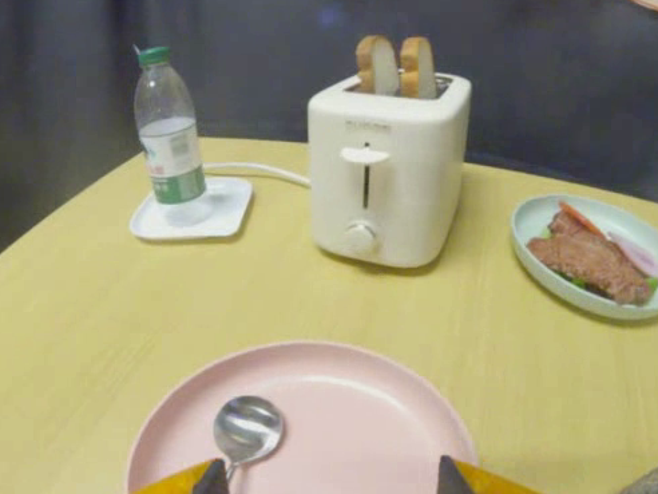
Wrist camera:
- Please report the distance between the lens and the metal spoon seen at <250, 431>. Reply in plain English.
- The metal spoon seen at <250, 431> is at a depth of 252 mm.
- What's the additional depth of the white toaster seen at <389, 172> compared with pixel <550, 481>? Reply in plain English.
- From the viewpoint, the white toaster seen at <389, 172> is farther than pixel <550, 481> by approximately 126 mm.
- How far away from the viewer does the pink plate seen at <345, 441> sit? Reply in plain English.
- From where the picture was taken, the pink plate seen at <345, 441> is about 254 mm away.
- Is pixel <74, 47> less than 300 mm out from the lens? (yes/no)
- No.
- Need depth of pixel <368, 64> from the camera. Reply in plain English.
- As far as I can tell, pixel <368, 64> is 381 mm from the camera.
